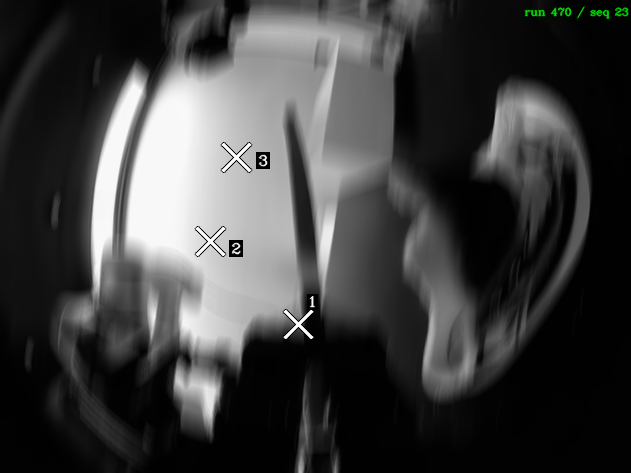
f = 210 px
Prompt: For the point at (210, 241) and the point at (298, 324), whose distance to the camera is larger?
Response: the point at (210, 241)

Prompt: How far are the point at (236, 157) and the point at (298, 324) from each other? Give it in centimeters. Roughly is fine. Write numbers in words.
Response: one hundred fifty-nine centimetres

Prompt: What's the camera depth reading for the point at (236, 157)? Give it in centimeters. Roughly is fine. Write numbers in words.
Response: one hundred forty-three centimetres

